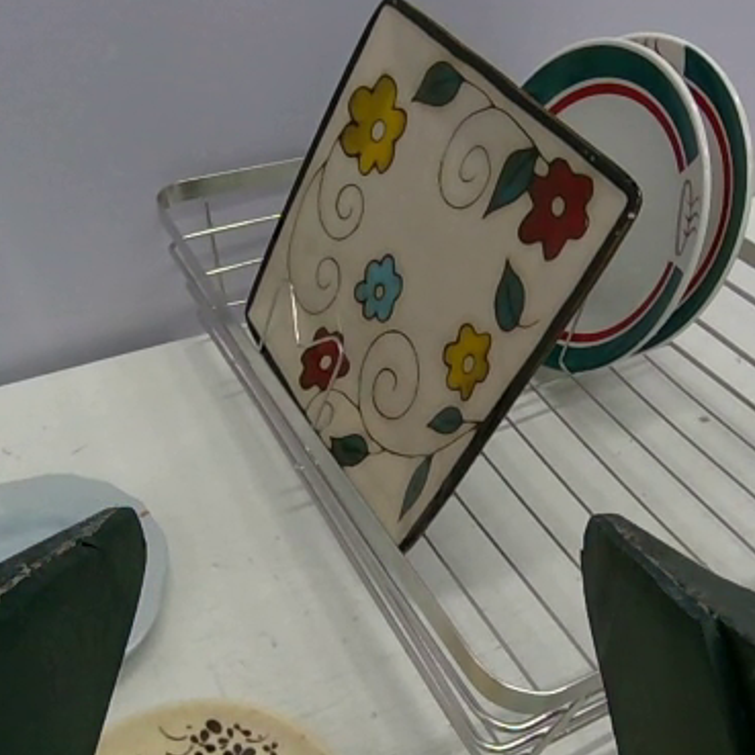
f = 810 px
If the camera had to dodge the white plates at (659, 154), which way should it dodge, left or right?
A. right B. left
B.
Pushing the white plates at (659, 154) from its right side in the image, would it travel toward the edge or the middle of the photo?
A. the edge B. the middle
B.
